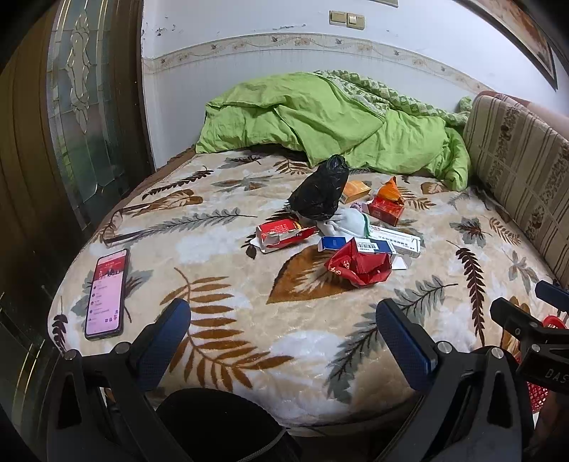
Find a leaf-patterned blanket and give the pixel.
<221, 299>
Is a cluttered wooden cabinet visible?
No.
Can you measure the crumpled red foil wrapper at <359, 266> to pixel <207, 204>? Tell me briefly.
The Euclidean distance from the crumpled red foil wrapper at <359, 266> to pixel <207, 204> measures 0.348 m.
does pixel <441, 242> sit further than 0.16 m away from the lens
Yes.
